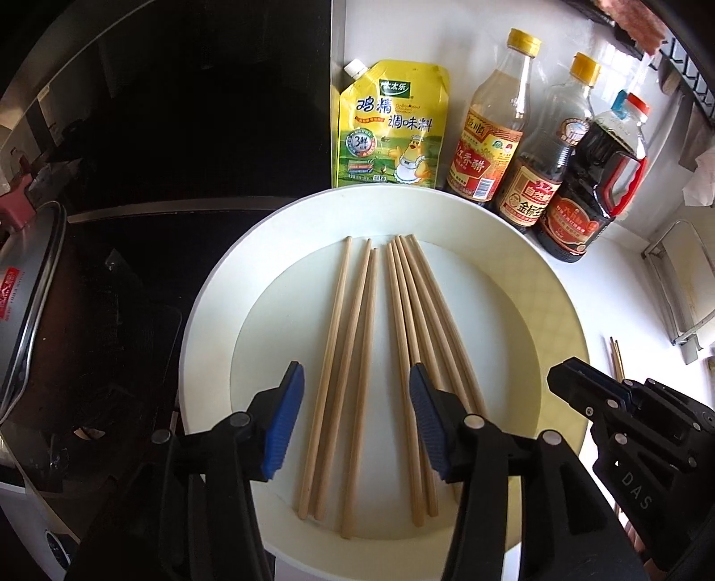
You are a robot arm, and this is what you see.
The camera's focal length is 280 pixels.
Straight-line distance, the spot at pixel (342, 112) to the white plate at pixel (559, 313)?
The straight-line distance between the spot at pixel (342, 112) and the white plate at pixel (559, 313) is 30.1cm.
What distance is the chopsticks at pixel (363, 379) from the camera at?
The depth of the chopsticks at pixel (363, 379) is 19.2cm.
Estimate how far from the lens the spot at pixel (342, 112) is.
The photo places the spot at pixel (342, 112) at a depth of 25.8cm.
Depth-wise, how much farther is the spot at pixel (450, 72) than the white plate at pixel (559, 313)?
In this image, the spot at pixel (450, 72) is behind the white plate at pixel (559, 313) by roughly 3.0cm.
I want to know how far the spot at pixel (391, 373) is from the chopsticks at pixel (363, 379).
A straight line from the spot at pixel (391, 373) to the chopsticks at pixel (363, 379) would be 2.2cm long.
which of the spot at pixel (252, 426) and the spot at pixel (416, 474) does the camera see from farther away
From the camera's viewpoint, the farther of the spot at pixel (252, 426) and the spot at pixel (416, 474) is the spot at pixel (416, 474).
